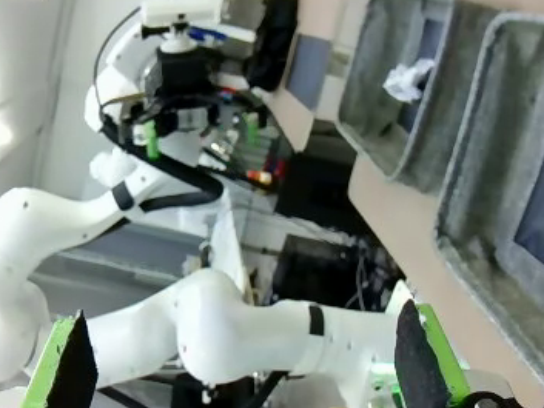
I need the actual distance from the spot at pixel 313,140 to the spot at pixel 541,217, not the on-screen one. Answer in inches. roughly 56 inches
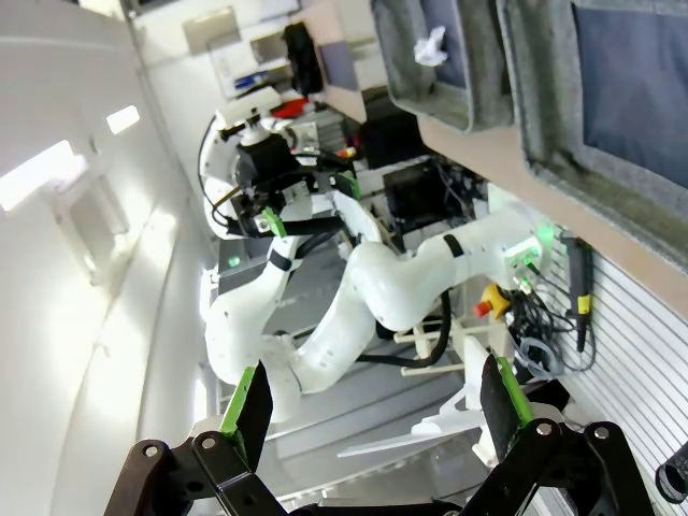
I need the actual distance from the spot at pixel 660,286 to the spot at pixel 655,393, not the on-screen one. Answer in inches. roughly 13 inches
